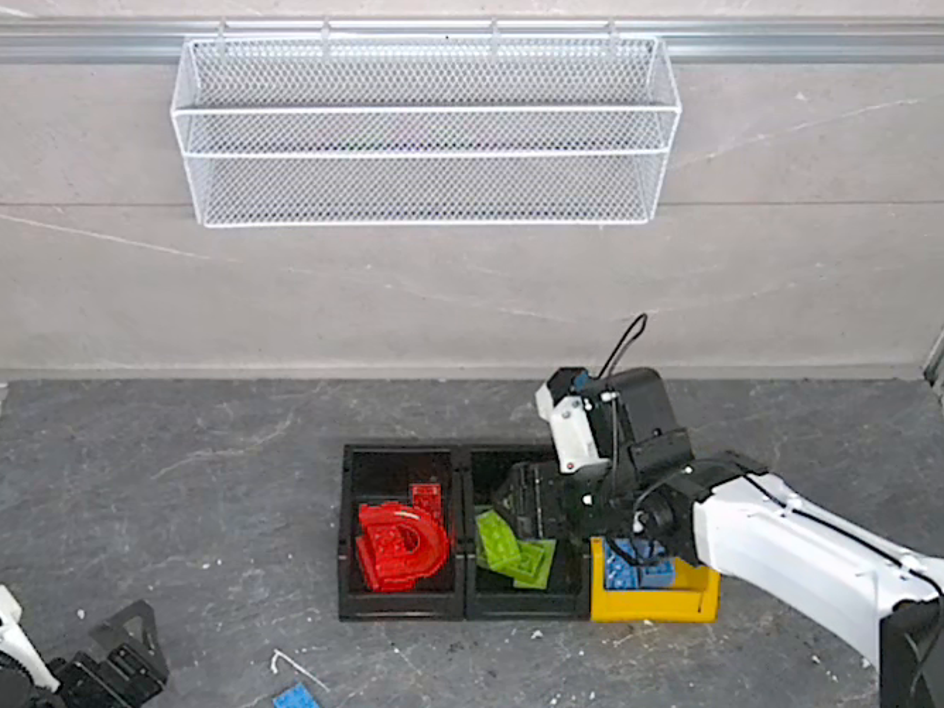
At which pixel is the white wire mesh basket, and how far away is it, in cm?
(543, 140), 90.3 cm
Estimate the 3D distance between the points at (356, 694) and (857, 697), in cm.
47.1
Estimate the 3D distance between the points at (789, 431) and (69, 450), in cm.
82.3
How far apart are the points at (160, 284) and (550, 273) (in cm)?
43.9
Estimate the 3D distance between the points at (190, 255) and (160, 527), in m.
0.304
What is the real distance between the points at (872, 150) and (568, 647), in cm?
58.9
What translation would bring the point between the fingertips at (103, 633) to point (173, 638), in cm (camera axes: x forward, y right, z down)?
16.4, 2.0, 3.1
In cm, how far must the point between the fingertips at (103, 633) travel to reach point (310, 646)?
22.4
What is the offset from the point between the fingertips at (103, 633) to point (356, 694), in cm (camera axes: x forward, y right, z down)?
12.4, 20.2, 7.8
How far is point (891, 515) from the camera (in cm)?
111.1
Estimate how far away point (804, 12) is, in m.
0.933
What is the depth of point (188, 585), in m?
1.046
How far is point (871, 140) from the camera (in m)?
1.029
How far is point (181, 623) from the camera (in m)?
1.021
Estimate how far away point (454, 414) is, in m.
1.194
